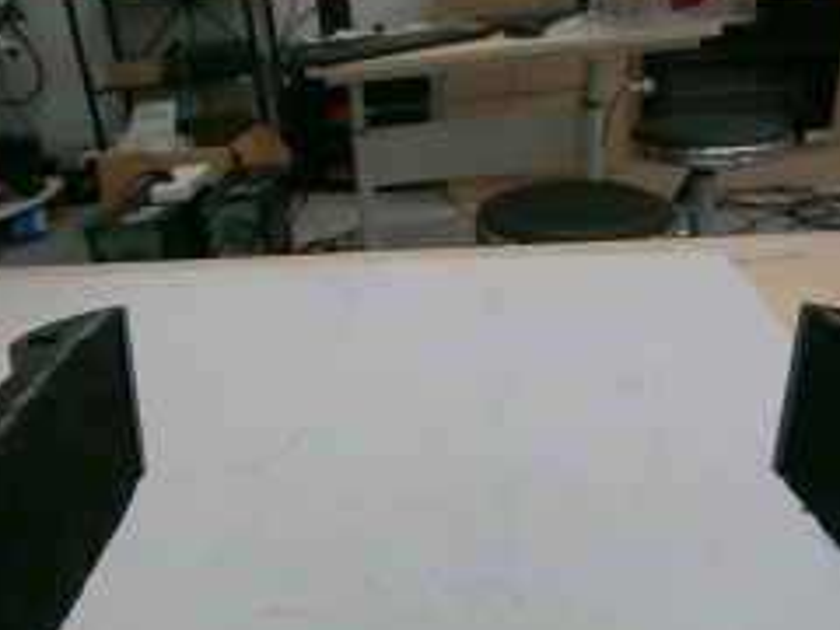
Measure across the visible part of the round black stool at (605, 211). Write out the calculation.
Real span: about 30.6 cm
Endpoints: (477, 211), (677, 211)
Apparent span = 677 - 477 = 200 px
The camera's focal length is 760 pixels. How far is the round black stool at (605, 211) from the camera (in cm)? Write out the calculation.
Depth = focal length * real span / apparent span = 760 * 30.6 / 200 = 116.3 cm
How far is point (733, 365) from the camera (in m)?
0.31
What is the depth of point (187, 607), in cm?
21.8
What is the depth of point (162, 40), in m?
3.21
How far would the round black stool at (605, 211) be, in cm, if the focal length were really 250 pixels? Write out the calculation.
Depth = focal length * real span / apparent span = 250 * 30.6 / 200 = 38.2 cm
